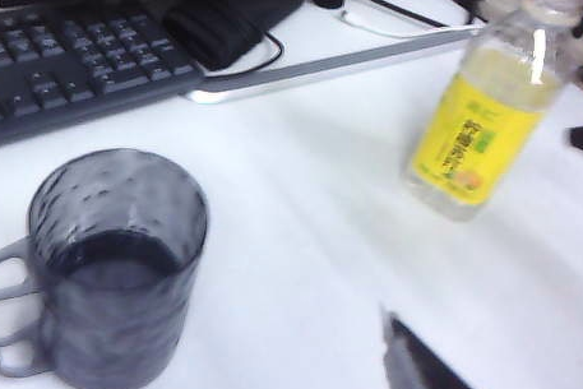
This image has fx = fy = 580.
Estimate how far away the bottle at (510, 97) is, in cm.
33.2
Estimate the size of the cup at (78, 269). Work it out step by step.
Physical size ~ 10.9 cm
Opposite edges: (53, 372), (109, 150)
Size in the image = sqrt((109 - 53)**2 + (372 - 150)**2) = 229 px
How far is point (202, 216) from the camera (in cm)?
25.8
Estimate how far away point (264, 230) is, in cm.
37.3
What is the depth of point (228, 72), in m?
0.486
